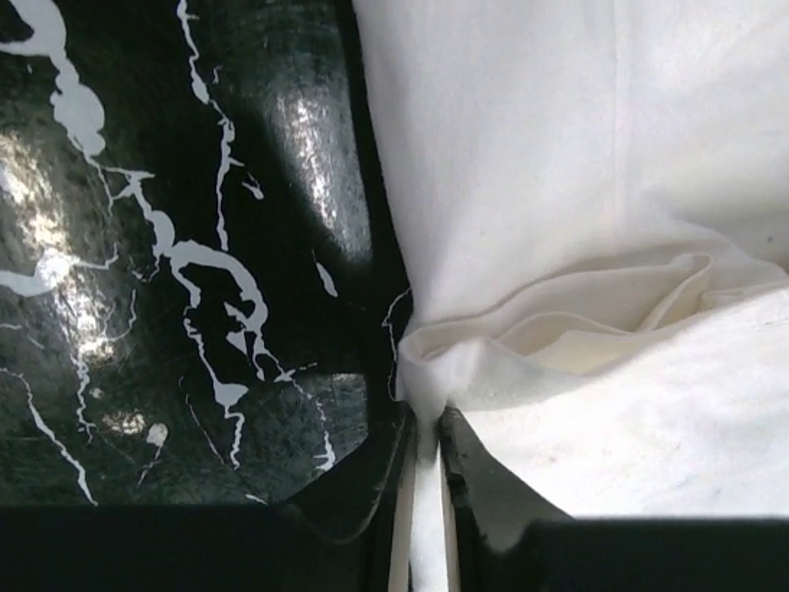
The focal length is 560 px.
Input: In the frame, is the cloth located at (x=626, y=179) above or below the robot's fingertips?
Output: above
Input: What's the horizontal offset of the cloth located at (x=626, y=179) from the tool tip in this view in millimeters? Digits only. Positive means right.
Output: 53
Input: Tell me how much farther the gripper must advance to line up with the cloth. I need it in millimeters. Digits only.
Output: 51
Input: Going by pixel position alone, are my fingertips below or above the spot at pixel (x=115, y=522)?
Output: above
